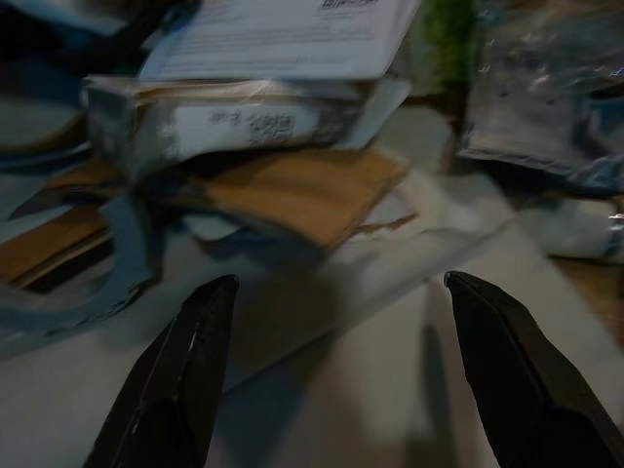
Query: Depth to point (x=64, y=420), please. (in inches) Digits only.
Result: 3.8
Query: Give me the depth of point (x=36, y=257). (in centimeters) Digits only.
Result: 11.2
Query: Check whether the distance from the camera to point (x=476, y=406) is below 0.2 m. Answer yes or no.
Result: Yes.
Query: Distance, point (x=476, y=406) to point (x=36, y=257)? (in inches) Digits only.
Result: 4.9
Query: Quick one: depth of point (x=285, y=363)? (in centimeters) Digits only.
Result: 11.0
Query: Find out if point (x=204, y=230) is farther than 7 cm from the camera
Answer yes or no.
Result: Yes.
